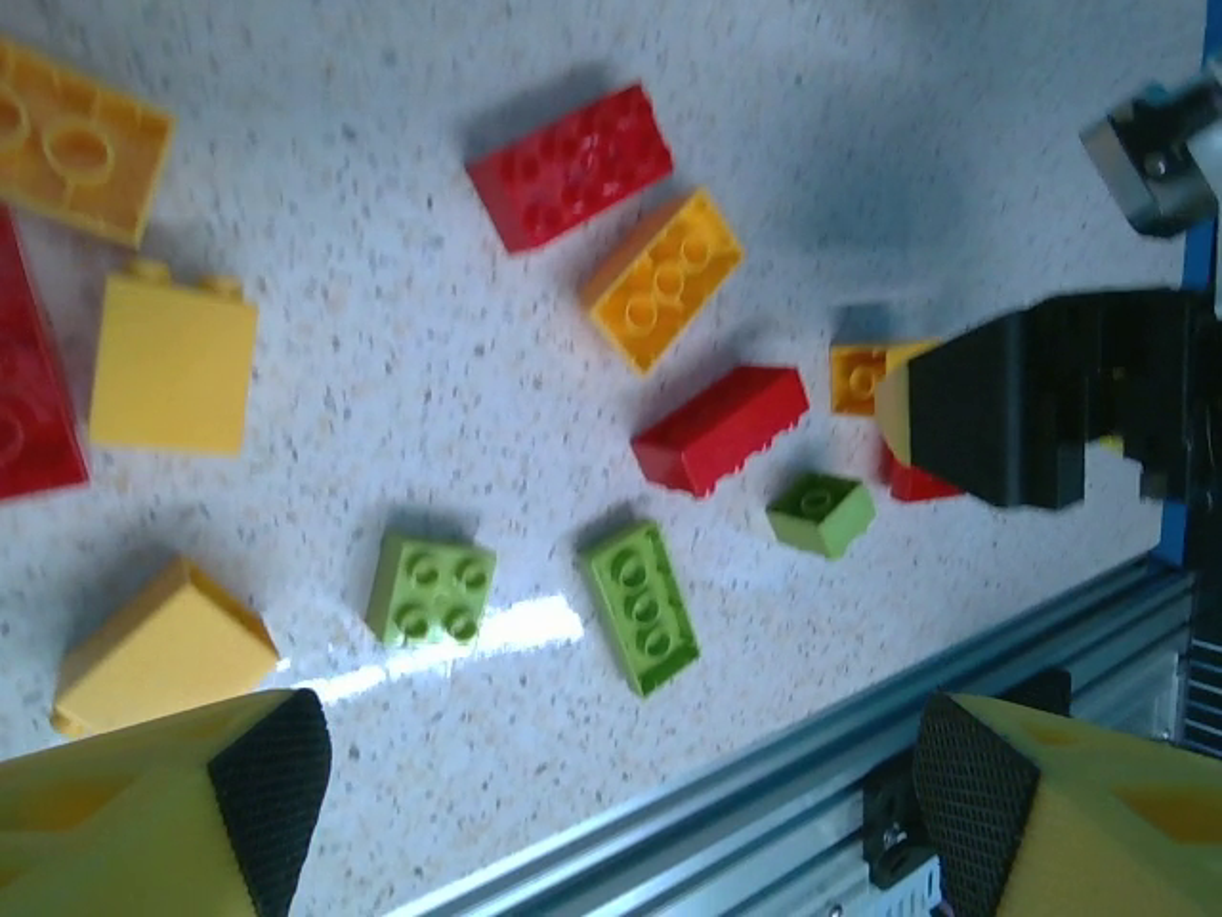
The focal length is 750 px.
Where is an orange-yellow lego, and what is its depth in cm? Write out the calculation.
Location: (67, 138)
Edge pixels: (42, 213), (93, 79)
Size in the image = √((93 - 42)² + (213 - 79)²) = 143 px
Actual size ≈ 3.2 cm
Depth = focal length × actual size / size in the image = 750 × 3.2 / 143 = 16.8 cm
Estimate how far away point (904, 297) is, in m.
0.361
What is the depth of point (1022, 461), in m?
0.220
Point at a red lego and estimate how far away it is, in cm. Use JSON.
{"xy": [35, 411], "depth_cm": 16.6}
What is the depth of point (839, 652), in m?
0.368
